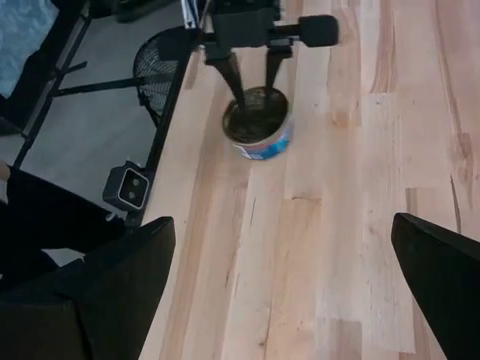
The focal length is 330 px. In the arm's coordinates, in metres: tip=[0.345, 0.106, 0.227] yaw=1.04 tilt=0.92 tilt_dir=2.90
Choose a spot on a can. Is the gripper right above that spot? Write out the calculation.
Can: pixel (261, 127)
Going straight down, the gripper lands at: (360, 314)
Offset right in the image ≈ -0.079 m
Offset up in the image ≈ 0.202 m
Image right, in the arm's axes = (cos(yaw), sin(yaw)) = (cos(1.04), sin(1.04)) = (0.506, 0.862)
Image up, in the arm's axes = (-sin(yaw), cos(yaw)) = (-0.862, 0.506)
Move = offset right × image right + offset up × image up = -0.079 × (0.506, 0.862) + 0.202 × (-0.862, 0.506) = (-0.214, 0.034) m
Target = tip + move = (0.345, 0.106) + (-0.214, 0.034) = (0.131, 0.140) m
Length of the move = √((-0.214)² + 0.034²) = 0.217 m
Lined up (within 0.02 m)? 0.217 ≥ 0.02, so no
